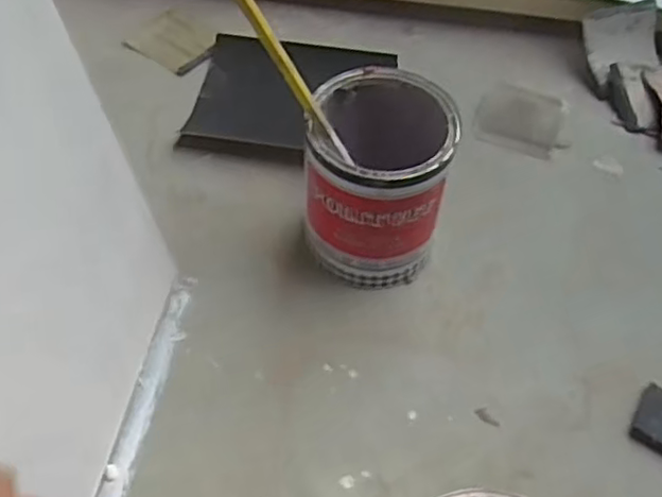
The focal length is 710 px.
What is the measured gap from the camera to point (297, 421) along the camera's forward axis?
0.757 metres

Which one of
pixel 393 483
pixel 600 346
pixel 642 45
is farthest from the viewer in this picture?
pixel 642 45

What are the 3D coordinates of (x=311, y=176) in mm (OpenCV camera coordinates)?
(-21, -76, 753)

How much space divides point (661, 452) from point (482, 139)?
0.462 meters

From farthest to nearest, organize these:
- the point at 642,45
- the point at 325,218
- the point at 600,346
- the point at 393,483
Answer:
the point at 642,45
the point at 600,346
the point at 325,218
the point at 393,483

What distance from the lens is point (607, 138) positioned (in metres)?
0.974

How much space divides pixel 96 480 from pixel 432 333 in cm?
39.0

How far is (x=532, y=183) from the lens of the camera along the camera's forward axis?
96.7 cm

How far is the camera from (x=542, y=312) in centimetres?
82.4

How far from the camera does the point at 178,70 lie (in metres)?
1.039

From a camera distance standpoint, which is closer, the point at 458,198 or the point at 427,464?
the point at 427,464

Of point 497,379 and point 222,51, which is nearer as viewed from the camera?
point 497,379

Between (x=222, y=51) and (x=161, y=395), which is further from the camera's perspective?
(x=222, y=51)

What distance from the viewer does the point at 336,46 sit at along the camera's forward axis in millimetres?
1025

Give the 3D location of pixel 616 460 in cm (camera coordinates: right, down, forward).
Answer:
(29.0, 21.4, 72.8)

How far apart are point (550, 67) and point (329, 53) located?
0.329 m

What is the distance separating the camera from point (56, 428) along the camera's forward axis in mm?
640

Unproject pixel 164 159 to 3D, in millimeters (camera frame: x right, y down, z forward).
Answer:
(-224, -119, 952)

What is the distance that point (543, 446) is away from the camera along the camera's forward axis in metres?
0.740

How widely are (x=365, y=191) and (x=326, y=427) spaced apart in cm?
25.1

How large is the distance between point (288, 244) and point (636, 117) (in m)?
0.526

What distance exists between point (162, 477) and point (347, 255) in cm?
30.3

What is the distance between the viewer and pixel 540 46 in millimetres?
1052
